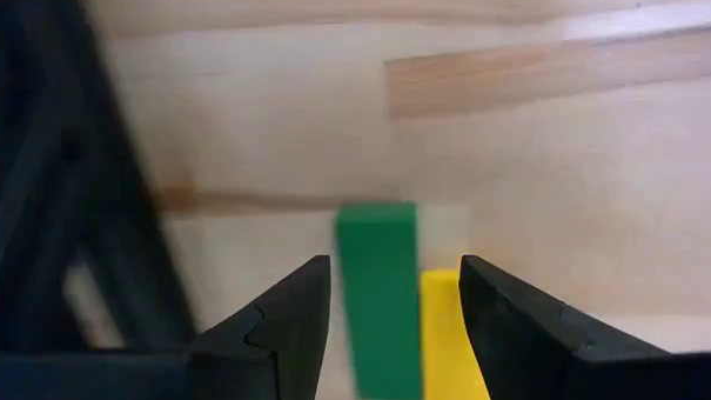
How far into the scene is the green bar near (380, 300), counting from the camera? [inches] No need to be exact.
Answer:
Around 5 in.
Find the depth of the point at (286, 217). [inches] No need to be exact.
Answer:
Around 5 in.
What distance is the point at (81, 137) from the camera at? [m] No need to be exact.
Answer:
Around 0.12 m.
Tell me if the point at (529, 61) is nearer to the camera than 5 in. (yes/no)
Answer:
Yes.
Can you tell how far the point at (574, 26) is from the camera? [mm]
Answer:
Around 99 mm.
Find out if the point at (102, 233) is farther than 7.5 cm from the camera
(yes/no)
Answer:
Yes.
